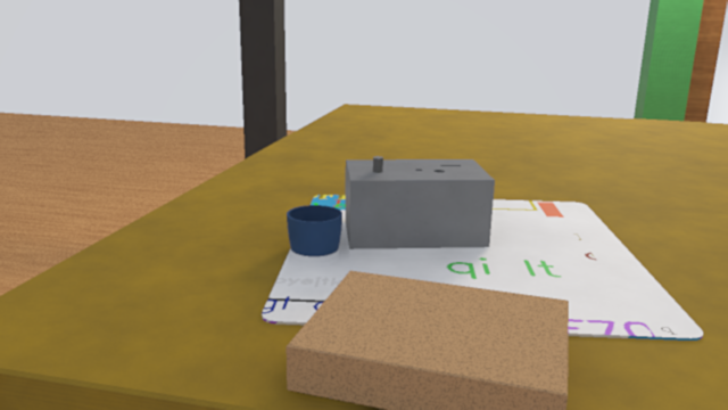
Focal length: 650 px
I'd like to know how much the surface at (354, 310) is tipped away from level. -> 0 deg
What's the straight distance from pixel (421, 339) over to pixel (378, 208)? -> 19 cm
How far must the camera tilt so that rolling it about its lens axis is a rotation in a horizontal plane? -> 73 deg
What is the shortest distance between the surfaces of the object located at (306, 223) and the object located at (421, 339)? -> 9 cm
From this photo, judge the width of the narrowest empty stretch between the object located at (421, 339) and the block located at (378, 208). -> 10 cm
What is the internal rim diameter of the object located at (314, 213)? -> 4 cm
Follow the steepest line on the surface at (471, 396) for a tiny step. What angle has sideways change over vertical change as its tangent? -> 0 deg
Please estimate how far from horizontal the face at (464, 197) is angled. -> 90 deg
